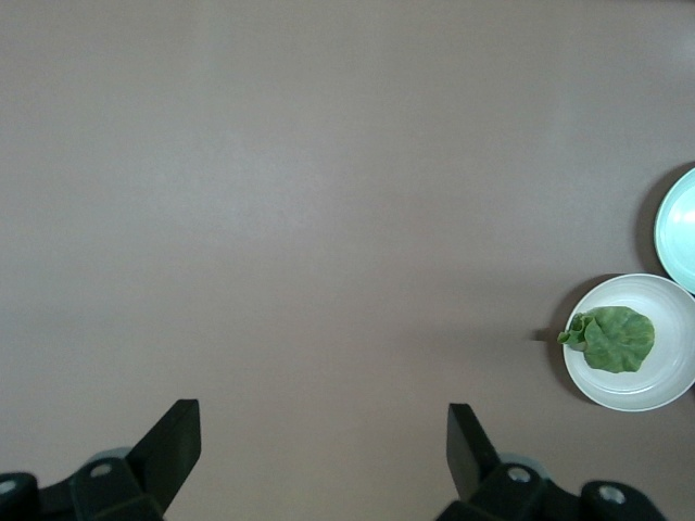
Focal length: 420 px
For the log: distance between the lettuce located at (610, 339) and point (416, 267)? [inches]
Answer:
11.5 in
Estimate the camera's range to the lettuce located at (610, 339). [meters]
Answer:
0.592 m
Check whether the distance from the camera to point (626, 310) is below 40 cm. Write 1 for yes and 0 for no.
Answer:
0
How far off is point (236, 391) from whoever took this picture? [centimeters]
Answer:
64.8 cm
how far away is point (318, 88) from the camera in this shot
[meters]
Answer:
0.603 m
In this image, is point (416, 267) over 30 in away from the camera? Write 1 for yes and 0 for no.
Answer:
0
